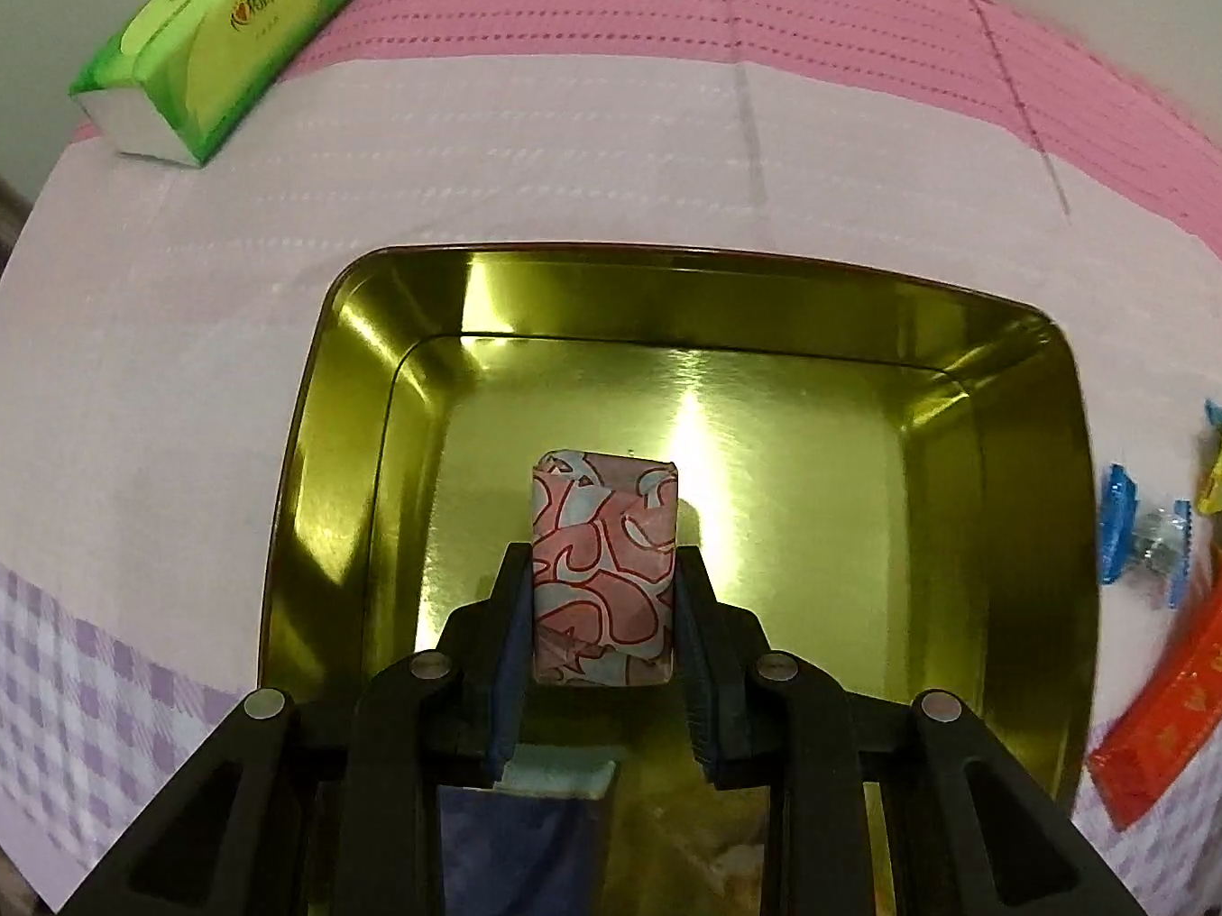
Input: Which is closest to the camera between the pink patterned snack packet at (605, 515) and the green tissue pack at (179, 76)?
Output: pink patterned snack packet
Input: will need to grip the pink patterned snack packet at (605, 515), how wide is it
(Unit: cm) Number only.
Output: 2.8
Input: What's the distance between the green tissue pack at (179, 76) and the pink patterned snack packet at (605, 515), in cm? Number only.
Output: 23.6
